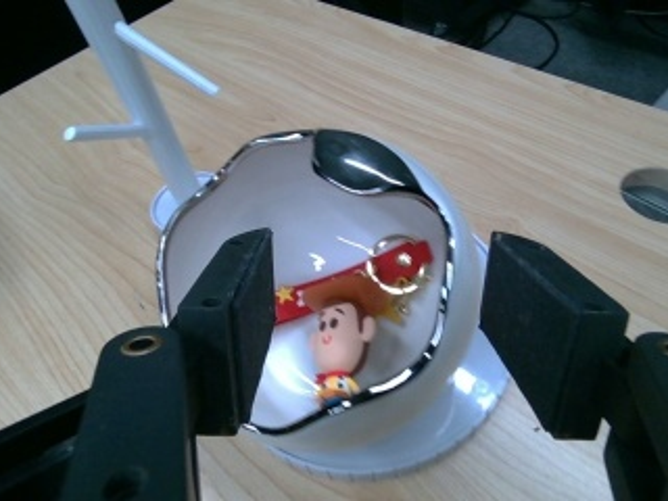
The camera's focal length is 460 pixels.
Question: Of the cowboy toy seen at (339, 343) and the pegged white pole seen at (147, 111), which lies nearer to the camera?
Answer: cowboy toy

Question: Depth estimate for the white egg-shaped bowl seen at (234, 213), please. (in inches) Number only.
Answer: 8.8

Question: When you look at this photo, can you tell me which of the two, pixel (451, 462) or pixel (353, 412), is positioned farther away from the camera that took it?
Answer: pixel (451, 462)

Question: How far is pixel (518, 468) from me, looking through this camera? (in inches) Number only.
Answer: 8.1

